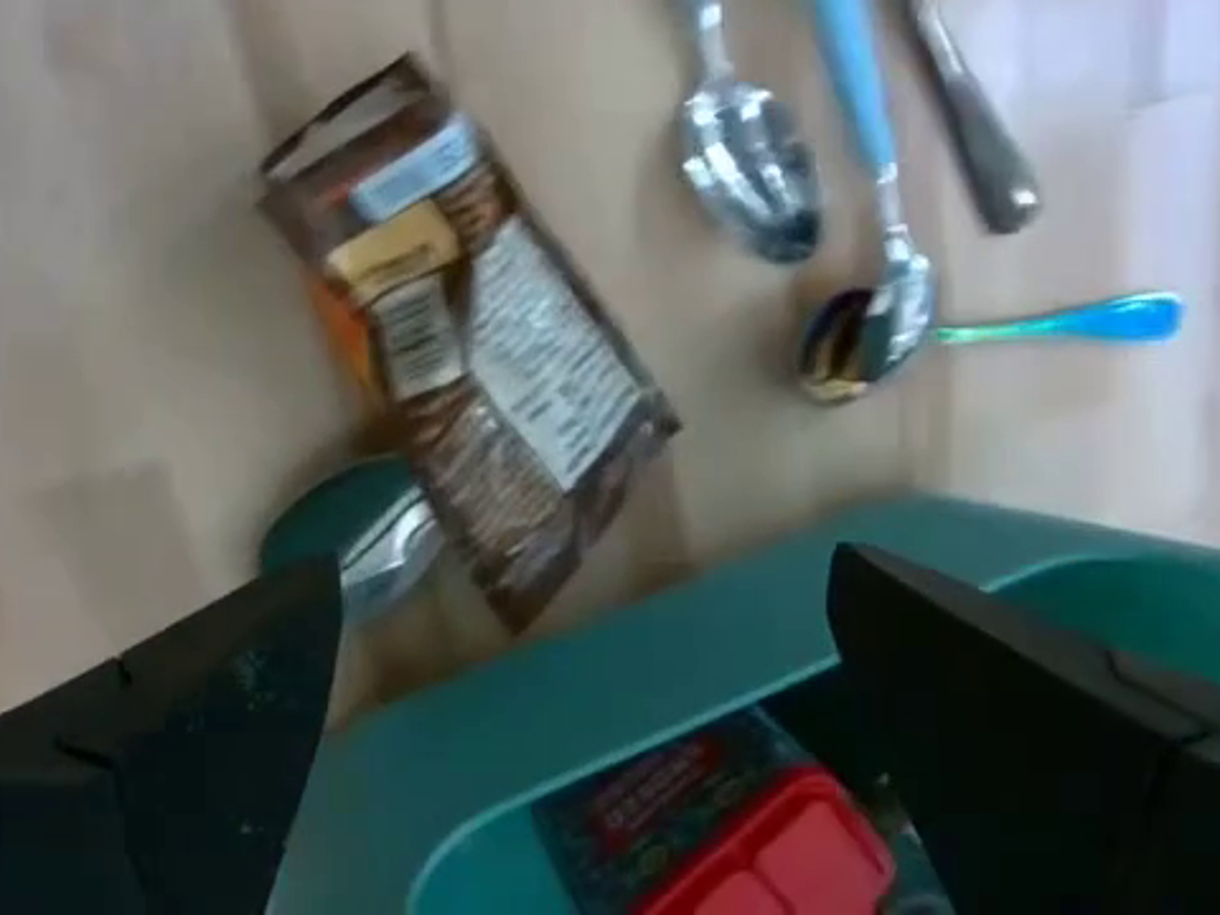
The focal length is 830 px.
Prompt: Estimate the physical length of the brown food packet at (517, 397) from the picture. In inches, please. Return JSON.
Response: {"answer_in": 4.7}

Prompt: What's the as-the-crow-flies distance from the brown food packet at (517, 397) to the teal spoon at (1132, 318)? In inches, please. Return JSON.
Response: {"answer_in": 9.0}

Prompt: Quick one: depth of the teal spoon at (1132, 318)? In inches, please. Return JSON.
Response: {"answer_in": 11.1}

